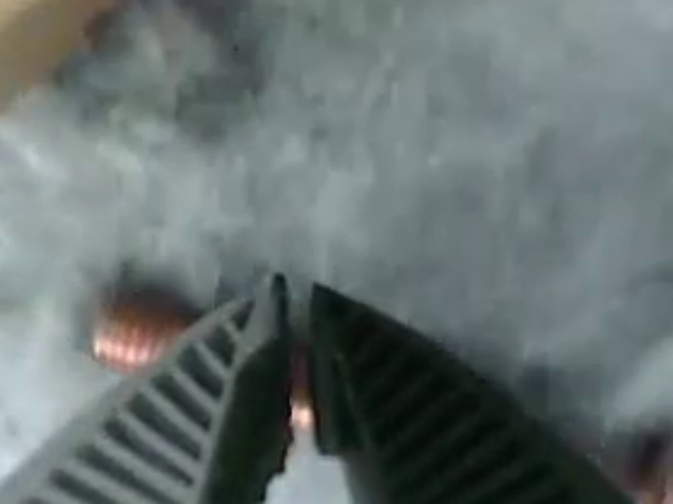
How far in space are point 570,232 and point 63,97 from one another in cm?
5.7

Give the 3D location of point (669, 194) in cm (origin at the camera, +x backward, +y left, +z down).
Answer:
(-11.3, -3.5, -0.6)

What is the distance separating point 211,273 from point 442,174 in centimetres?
2.9

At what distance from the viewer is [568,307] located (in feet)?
0.393

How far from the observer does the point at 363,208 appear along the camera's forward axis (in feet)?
0.392

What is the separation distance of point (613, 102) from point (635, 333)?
0.027m

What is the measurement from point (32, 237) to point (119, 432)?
3.4 centimetres

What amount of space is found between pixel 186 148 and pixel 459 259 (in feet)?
0.106

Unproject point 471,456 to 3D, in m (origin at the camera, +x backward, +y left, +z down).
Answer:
(-0.100, -0.012, 0.019)

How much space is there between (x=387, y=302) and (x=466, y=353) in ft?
0.035

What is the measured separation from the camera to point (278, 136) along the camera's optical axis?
0.118 meters

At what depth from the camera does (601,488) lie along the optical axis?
0.094m

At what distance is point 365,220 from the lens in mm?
120

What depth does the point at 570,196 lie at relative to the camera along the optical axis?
0.377 feet

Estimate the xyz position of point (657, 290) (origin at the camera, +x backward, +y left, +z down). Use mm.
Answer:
(-117, -35, 4)

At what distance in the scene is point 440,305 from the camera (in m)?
0.122

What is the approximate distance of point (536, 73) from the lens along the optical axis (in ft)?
0.363

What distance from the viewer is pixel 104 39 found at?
0.117m
